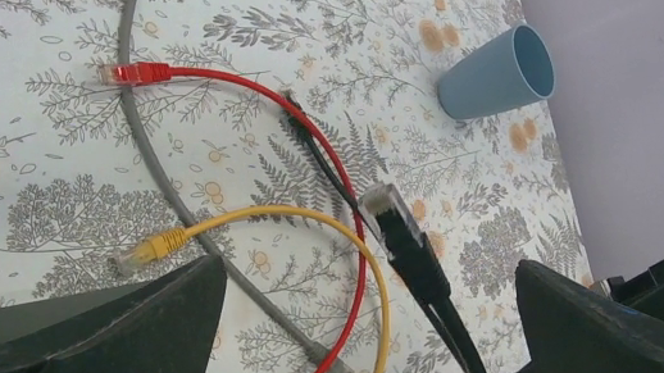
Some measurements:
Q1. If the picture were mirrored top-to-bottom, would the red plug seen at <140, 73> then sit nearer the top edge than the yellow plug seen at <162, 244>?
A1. no

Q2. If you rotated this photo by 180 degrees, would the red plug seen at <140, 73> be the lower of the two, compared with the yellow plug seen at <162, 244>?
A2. yes

